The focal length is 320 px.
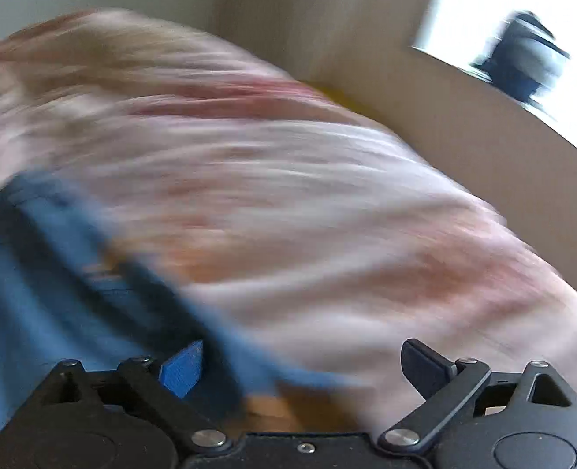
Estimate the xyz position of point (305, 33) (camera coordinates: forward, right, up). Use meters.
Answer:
(1.452, 0.070, 1.022)

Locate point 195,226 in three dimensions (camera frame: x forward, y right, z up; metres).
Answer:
(0.212, -0.061, 0.006)

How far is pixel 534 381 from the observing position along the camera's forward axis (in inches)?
2.63

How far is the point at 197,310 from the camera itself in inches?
6.21

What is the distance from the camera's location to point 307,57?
149.0cm

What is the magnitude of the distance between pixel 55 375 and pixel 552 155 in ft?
4.899

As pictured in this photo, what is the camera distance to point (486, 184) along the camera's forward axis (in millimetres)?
1234

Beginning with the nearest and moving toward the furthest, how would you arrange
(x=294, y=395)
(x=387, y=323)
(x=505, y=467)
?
(x=505, y=467) < (x=294, y=395) < (x=387, y=323)

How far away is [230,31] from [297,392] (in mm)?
2151

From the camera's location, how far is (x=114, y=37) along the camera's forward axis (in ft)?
1.328

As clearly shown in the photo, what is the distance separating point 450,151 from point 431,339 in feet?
4.492

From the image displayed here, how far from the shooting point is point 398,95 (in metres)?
1.383

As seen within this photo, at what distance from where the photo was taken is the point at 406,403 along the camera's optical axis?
144 millimetres

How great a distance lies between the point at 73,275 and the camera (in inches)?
6.46

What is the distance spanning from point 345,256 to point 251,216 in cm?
6.9

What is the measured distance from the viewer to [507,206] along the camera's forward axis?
3.921 ft

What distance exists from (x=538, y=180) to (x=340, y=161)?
1.254 meters

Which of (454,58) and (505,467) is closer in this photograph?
(505,467)

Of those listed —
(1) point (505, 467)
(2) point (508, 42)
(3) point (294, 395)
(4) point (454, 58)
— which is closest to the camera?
(1) point (505, 467)

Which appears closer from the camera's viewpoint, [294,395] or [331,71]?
[294,395]

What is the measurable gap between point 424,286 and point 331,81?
1623 mm

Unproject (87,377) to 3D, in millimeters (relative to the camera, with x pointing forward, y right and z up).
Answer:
(75, -58, -39)

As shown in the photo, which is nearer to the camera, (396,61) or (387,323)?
(387,323)
